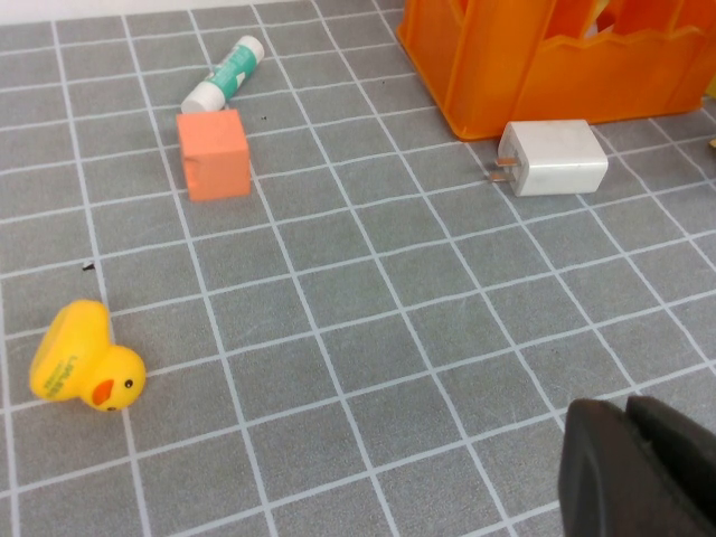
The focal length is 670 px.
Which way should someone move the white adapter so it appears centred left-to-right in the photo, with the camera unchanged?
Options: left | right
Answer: left
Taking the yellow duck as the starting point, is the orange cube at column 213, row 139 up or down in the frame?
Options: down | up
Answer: up
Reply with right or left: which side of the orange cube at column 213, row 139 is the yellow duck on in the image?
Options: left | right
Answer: left
